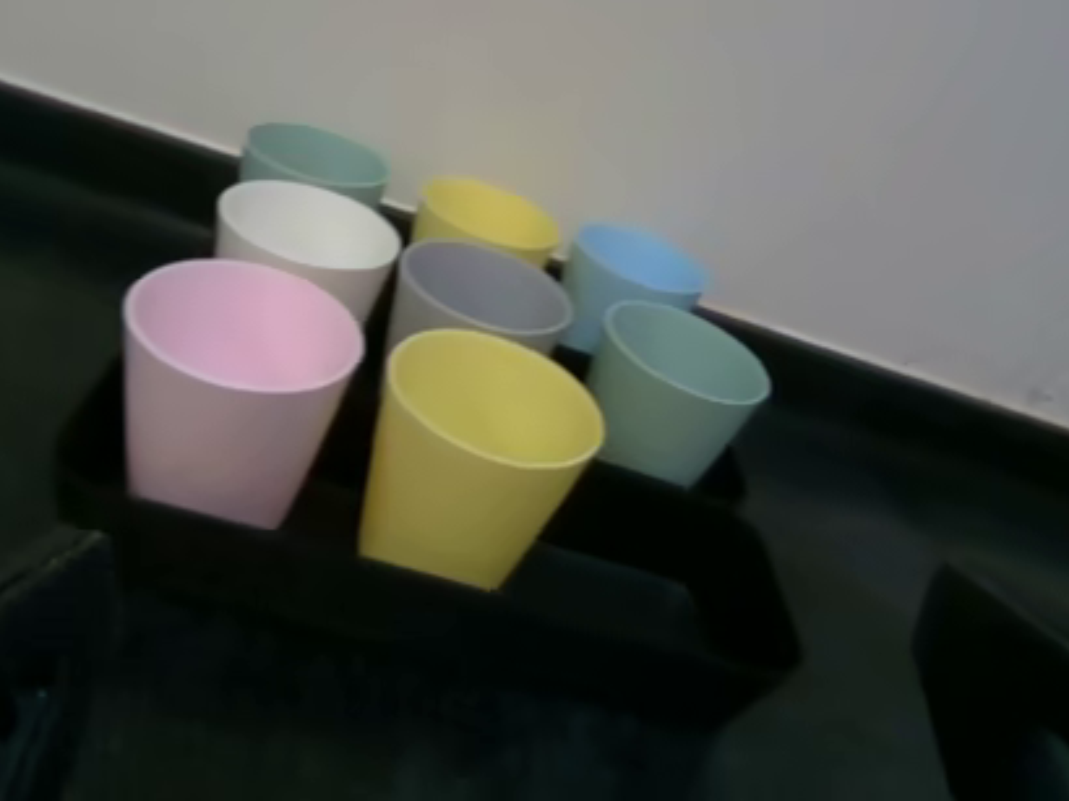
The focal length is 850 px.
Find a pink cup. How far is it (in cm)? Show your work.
Position in the image: (243, 340)
Endpoints: (198, 509), (258, 266)
Size in the image = √((258 − 198)² + (509 − 266)²) = 250 px
Physical size ≈ 8.6 cm
Distance = focal length × physical size ÷ size in the image = 850 × 8.6 ÷ 250 = 29.2 cm
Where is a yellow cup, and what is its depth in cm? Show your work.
Position in the image: (494, 426)
Endpoints: (447, 575), (510, 344)
Size in the image = √((510 − 447)² + (575 − 344)²) = 239 px
Physical size ≈ 8.4 cm
Distance = focal length × physical size ÷ size in the image = 850 × 8.4 ÷ 239 = 29.9 cm
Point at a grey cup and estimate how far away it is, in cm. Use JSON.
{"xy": [470, 288], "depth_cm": 38.3}
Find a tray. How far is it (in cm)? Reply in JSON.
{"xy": [673, 580], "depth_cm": 36.3}
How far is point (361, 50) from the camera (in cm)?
45.7
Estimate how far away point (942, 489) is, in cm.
50.3
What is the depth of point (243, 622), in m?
0.281
